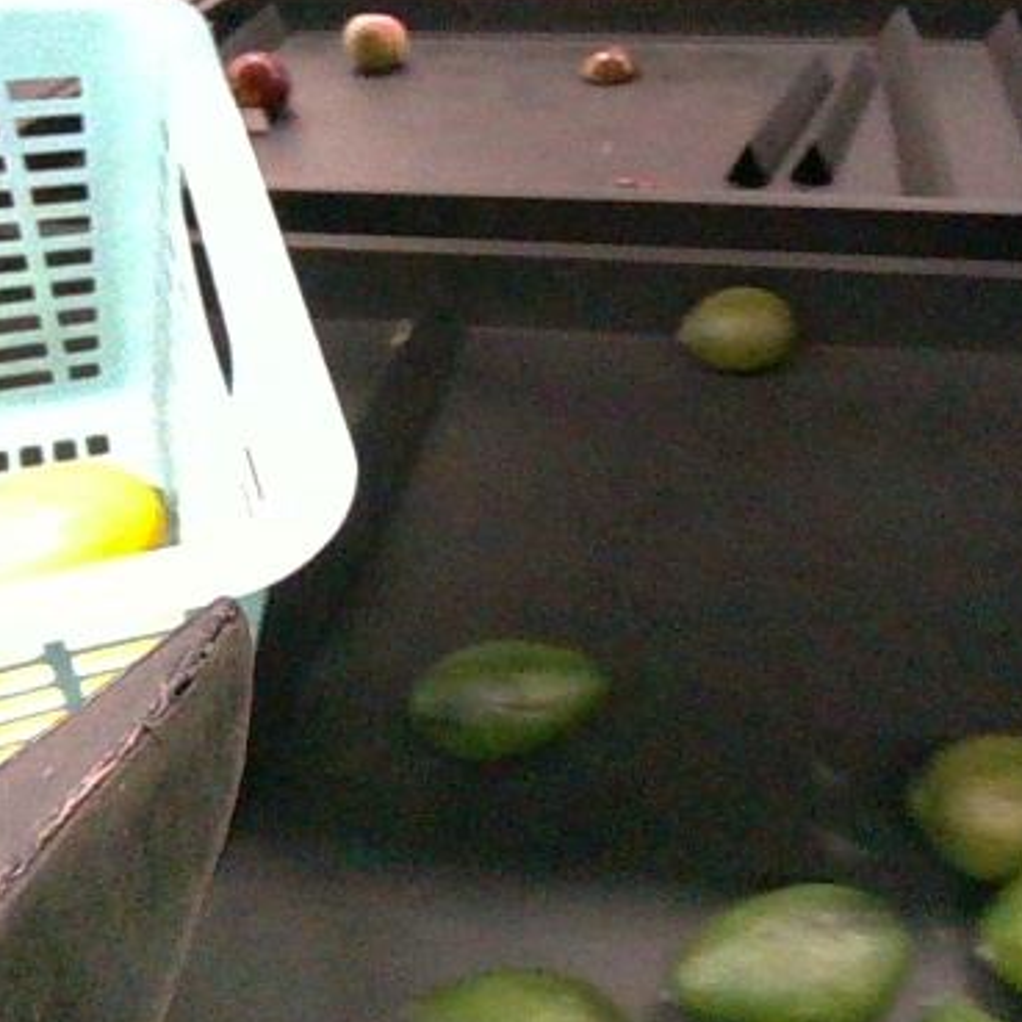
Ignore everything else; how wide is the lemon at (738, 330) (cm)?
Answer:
about 7.8 centimetres
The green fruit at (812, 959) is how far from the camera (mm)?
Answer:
about 432 millimetres
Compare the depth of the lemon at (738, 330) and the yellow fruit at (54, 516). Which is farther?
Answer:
the lemon
